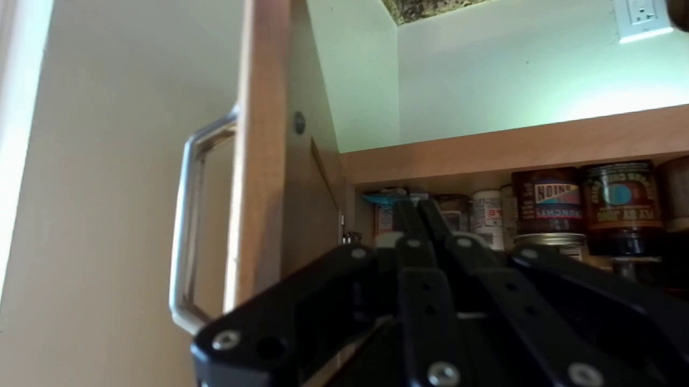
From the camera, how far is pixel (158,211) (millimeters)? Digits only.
286

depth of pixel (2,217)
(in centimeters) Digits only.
21.4

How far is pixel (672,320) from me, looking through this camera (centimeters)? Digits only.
9.3

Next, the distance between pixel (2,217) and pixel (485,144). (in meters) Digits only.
0.388

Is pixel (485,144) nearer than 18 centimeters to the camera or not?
no

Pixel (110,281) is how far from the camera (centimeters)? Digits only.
25.1

